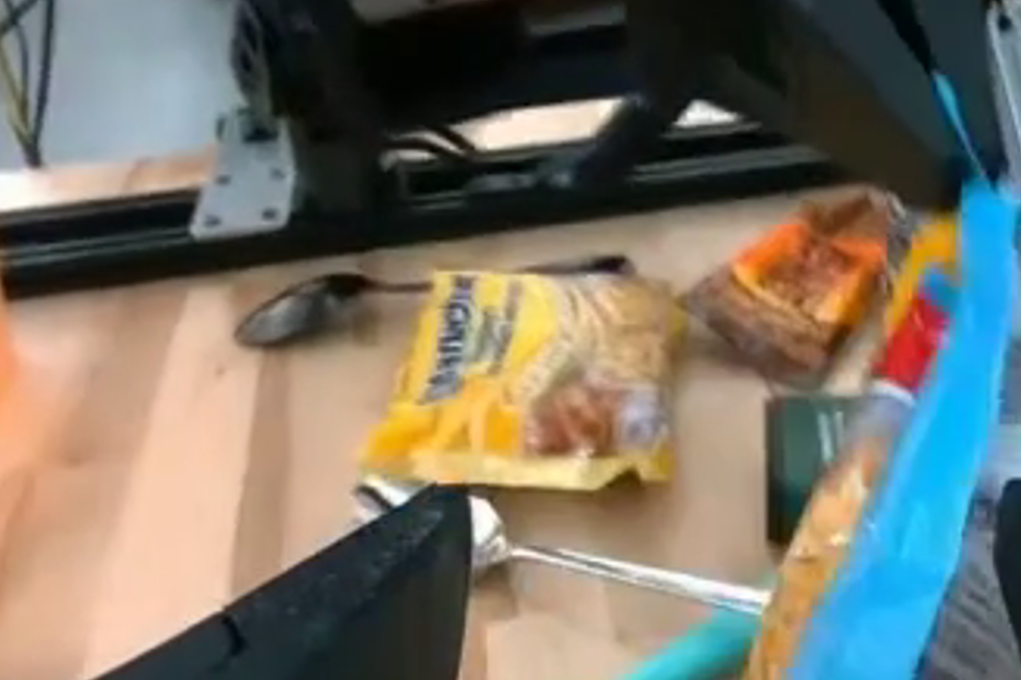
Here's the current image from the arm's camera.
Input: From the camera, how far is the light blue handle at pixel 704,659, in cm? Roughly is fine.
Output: 32cm
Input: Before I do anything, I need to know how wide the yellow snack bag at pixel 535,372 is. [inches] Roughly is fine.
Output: 4in
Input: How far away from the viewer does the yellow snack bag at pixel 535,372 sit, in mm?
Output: 400mm
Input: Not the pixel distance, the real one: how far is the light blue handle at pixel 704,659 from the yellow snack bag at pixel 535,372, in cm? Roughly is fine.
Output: 14cm
